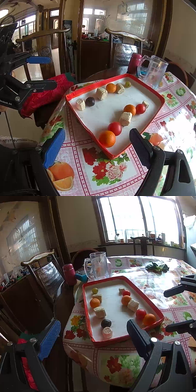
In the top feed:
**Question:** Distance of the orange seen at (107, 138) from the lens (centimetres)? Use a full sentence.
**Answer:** The orange seen at (107, 138) lies at roughly 16.4 centimetres from the camera.

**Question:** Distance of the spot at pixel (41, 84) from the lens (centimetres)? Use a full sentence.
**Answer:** The spot at pixel (41, 84) lies at roughly 12.1 centimetres from the camera.

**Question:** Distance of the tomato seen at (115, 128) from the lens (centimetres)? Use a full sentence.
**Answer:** The tomato seen at (115, 128) lies at roughly 19.0 centimetres from the camera.

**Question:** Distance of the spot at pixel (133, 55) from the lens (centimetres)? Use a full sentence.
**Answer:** The spot at pixel (133, 55) lies at roughly 49.8 centimetres from the camera.

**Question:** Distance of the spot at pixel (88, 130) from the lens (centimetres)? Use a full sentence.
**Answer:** The spot at pixel (88, 130) lies at roughly 17.7 centimetres from the camera.

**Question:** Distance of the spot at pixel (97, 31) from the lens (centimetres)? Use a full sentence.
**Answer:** The spot at pixel (97, 31) lies at roughly 115.0 centimetres from the camera.

